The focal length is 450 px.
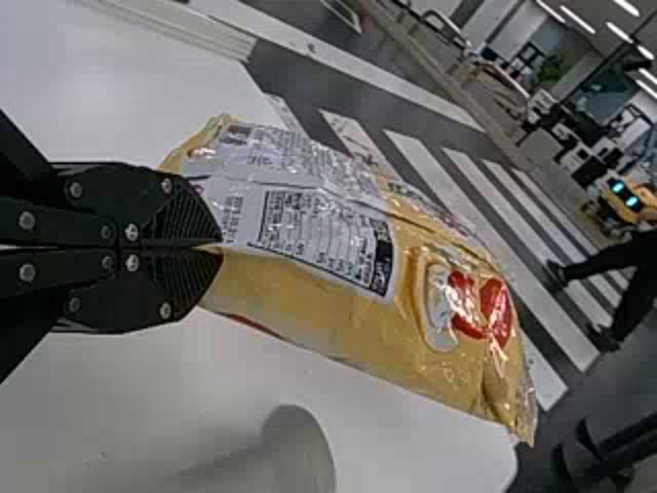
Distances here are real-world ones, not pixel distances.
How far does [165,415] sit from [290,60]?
3415mm

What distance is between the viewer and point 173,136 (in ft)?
1.681

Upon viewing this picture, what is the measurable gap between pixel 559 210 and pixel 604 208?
3.270 ft

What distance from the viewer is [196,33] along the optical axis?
2.293ft

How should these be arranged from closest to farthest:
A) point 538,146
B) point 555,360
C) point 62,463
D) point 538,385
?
1. point 62,463
2. point 538,385
3. point 555,360
4. point 538,146

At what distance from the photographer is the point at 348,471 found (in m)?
0.338

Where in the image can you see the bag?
(370, 268)

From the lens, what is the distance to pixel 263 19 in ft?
11.988

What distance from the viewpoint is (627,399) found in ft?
8.870

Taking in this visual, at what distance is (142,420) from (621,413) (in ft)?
9.926

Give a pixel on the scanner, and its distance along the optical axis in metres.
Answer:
(296,452), 0.325 metres

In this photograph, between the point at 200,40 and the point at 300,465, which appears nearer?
the point at 300,465

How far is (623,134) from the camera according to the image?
754.3 centimetres

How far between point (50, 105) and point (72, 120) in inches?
0.88

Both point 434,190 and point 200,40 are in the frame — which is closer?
point 200,40

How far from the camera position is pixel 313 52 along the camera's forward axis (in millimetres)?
3856

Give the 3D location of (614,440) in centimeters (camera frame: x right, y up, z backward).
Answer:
(138.2, -93.9, -204.6)

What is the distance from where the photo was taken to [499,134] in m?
6.124

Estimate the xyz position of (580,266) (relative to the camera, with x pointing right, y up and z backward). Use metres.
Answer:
(2.103, -0.164, -3.575)
